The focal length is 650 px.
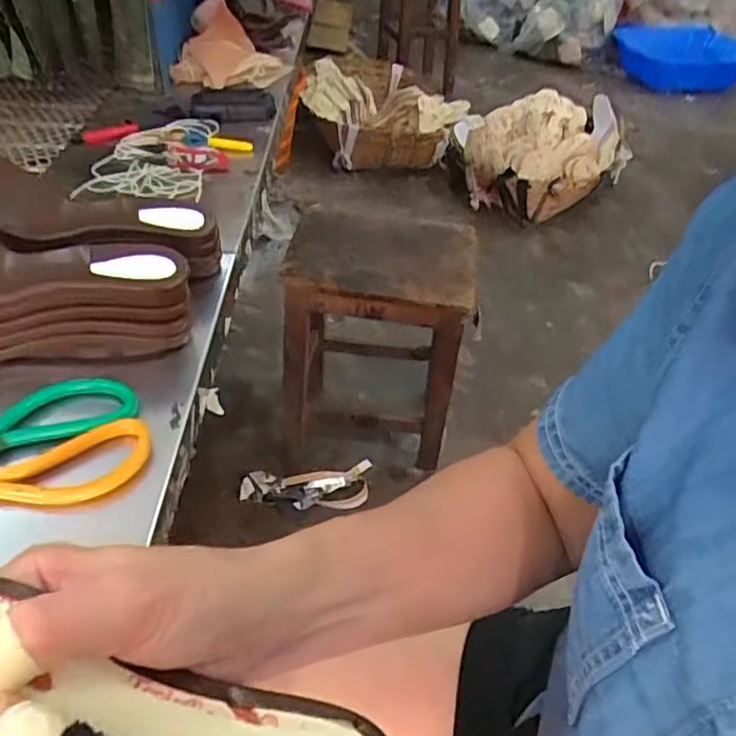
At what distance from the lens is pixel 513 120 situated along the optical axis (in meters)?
2.070

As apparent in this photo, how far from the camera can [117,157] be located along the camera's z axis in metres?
0.734

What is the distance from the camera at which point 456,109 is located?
2.197m

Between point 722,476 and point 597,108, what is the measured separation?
85.85 inches

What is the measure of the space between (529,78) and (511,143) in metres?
0.841

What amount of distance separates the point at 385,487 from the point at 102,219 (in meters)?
0.894

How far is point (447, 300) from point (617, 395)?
746 millimetres

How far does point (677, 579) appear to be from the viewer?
0.217 m

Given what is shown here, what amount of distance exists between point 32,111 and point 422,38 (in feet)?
6.480

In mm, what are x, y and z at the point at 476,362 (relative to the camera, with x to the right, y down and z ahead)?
(256, -13, 1532)

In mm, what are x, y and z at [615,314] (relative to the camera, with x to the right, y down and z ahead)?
(681, -149, 1790)

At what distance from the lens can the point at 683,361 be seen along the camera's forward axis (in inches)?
9.54

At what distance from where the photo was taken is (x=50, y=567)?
21.8 cm

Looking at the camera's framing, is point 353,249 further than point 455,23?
No

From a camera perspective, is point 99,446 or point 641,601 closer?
point 641,601

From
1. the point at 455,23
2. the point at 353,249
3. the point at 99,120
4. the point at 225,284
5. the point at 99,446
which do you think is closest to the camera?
the point at 99,446

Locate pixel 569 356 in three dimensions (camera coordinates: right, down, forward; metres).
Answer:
(0.514, -0.029, 1.653)

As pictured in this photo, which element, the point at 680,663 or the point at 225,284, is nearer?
the point at 680,663

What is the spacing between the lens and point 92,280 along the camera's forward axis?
1.510 ft

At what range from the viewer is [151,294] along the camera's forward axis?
0.473 m

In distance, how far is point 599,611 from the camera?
0.804 feet

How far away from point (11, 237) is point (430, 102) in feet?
6.185

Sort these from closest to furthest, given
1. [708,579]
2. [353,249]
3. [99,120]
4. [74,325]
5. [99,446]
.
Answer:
[708,579], [99,446], [74,325], [99,120], [353,249]
